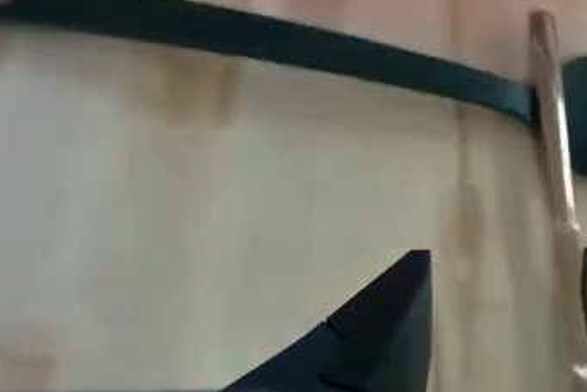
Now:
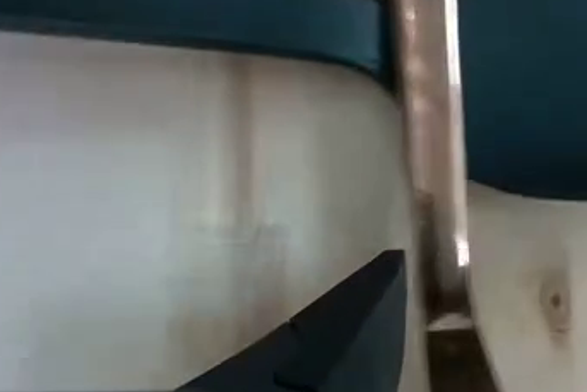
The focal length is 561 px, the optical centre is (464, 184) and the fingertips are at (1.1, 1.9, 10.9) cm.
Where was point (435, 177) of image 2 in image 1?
[556, 163]
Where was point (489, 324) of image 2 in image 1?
[577, 238]
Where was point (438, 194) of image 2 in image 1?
[558, 170]
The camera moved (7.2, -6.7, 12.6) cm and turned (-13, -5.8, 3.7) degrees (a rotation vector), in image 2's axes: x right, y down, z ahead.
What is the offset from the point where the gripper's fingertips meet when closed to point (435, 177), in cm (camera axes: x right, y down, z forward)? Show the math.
In image 1: (556, 163)
Lens distortion: small
Without the rotation = (556, 163) rotated by (13, 5.8, -3.7) degrees = (614, 22)
Parallax in x = 614 − 435 = 179 px
Pixels from centre = 614 − 464 = 150 px
Depth = (focal length × move right − pixels from centre × move ahead) ÷ parallax = (561 × 7.2 − 150 × 12.6) ÷ 179 = (4039.2 − 1890) ÷ 179 = 2149.2 ÷ 179 = 12.0 cm
Right of the camera = (x − centre x) × depth ÷ focal length = (435 − 464) × 12.0 ÷ 561 = -0.6 cm
Down from the camera = (y − centre y) × depth ÷ focal length = (177 − 184) × 12.0 ÷ 561 = -0.1 cm
Offset = (right, down, depth) − fingertips = (-0.6, -0.1, 12.0) − (1.1, 1.9, 10.9) = (-1.7, -2.0, 1.1) cm
Between the fingers? no
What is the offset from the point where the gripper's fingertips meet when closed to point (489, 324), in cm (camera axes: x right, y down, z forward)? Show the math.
In image 1: (577, 238)
Lens distortion: small
Without the rotation = (577, 238) rotated by (13, 5.8, -3.7) degrees = (638, 100)
Parallax in y = 100 − 324 = -224 px
Pixels from centre = 100 − 184 = -84 px
Depth = (focal length × move down − pixels from centre × move ahead) ÷ parallax = (561 × (-6.7) − (-84) × 12.6) ÷ (-224) = (-3758.7 − (-1058.4)) ÷ (-224) = -2700.3 ÷ (-224) = 12.1 cm
Right of the camera = (x − centre x) × depth ÷ focal length = (489 − 464) × 12.1 ÷ 561 = 0.5 cm
Down from the camera = (y − centre y) × depth ÷ focal length = (324 − 184) × 12.1 ÷ 561 = 3.0 cm
Offset = (right, down, depth) − fingertips = (0.5, 3.0, 12.1) − (1.1, 1.9, 10.9) = (-0.6, 1.1, 1.2) cm
Between the fingers? maybe
